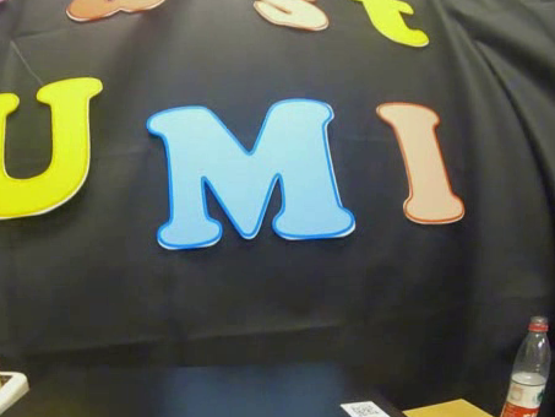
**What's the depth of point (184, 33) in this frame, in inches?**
29.3 in

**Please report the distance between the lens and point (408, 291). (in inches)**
28.6 in

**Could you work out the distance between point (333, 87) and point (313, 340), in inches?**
22.4 in

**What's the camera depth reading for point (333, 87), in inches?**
31.2 in

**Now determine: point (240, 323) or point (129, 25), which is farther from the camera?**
Point (129, 25)

